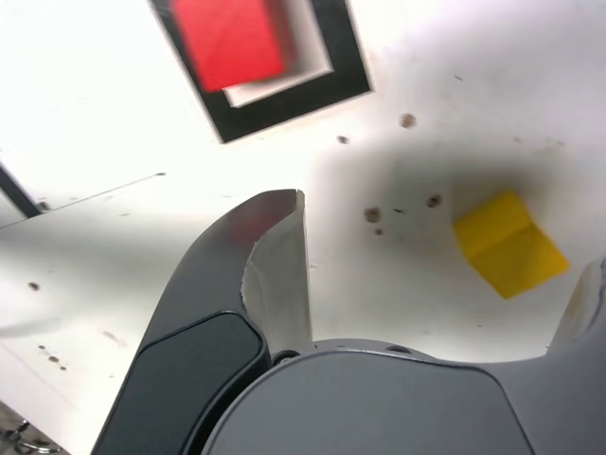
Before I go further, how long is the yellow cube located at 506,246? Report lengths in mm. It measures roughly 55 millimetres.
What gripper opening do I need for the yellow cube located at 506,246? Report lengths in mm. About 38 millimetres across.
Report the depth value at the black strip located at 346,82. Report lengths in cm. The black strip located at 346,82 sits about 20.3 centimetres away.
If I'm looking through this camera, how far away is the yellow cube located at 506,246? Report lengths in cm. Roughly 19.8 centimetres from the viewpoint.
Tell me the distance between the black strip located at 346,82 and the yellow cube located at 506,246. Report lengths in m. That's roughly 0.124 metres.
